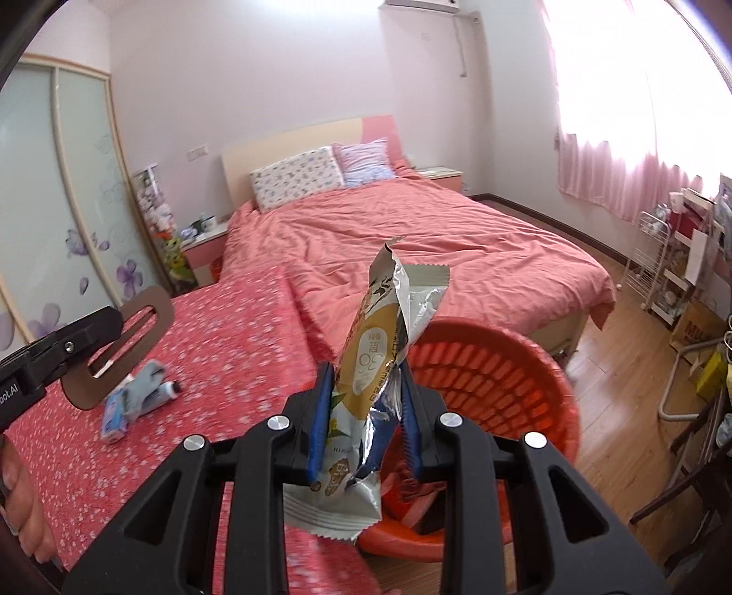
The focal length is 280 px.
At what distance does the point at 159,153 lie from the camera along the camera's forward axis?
5.302 ft

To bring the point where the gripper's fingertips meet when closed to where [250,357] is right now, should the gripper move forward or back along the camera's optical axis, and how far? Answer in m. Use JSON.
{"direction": "forward", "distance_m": 0.200}

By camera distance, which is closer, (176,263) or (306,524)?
(306,524)

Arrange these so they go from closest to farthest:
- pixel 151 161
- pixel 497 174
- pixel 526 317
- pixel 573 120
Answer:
pixel 526 317, pixel 573 120, pixel 151 161, pixel 497 174

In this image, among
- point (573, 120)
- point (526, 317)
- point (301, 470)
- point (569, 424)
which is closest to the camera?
point (301, 470)

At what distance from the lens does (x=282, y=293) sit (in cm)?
45.8

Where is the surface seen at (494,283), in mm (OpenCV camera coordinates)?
(382, -44, 770)

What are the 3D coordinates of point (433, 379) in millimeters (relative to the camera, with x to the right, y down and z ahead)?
(98, 115, 387)

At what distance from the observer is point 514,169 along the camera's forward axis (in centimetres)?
229.6

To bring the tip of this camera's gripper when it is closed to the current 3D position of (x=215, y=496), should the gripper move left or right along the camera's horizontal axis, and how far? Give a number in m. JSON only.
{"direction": "left", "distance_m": 0.042}

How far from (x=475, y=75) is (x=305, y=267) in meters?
2.757

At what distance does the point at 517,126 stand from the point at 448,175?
37.02 inches

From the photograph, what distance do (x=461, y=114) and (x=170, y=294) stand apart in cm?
325.5

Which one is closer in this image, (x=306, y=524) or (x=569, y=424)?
(x=306, y=524)

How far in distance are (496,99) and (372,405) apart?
10.223 ft

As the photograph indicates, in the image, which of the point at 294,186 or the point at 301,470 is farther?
the point at 294,186

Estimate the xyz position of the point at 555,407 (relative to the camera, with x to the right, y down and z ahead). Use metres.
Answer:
(0.192, 0.109, 0.222)

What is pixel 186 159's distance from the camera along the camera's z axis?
174.4 cm

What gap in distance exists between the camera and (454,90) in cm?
210.8

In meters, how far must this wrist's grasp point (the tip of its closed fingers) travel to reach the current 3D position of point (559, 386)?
0.222

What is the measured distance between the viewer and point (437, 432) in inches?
2.85

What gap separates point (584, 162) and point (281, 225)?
7.462 feet

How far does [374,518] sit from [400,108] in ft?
8.901

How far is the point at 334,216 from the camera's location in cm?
155.6

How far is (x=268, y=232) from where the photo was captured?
1.503m

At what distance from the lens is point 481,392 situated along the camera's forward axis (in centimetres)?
35.9

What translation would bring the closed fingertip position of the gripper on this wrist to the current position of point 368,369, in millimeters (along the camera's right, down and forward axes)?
(0, -11, -30)
